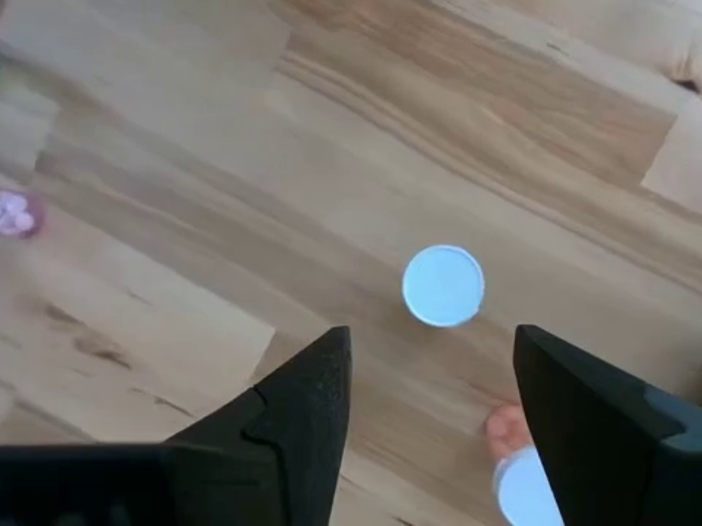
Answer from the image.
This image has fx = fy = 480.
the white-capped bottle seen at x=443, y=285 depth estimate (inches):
6
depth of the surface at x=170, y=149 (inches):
9
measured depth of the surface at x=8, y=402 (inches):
10
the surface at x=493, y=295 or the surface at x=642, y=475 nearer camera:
surface at x=642, y=475
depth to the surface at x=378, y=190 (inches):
9
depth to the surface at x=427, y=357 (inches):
8
